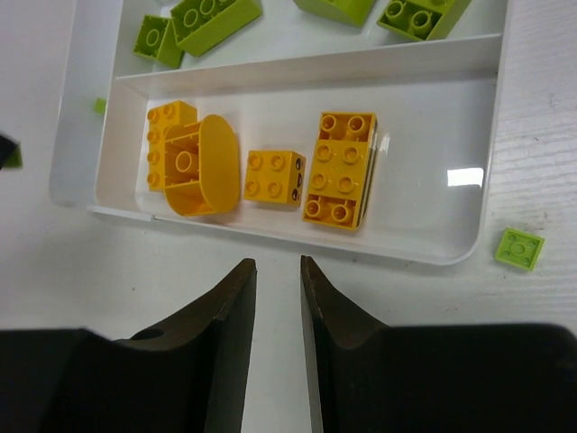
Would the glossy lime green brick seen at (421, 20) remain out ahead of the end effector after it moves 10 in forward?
nope
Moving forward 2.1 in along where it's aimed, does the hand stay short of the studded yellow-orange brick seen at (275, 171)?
yep
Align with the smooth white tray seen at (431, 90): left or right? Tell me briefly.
That's right.
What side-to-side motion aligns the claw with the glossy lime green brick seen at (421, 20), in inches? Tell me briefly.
Looks like 2.9 in right.
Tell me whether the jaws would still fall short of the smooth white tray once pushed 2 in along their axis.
yep
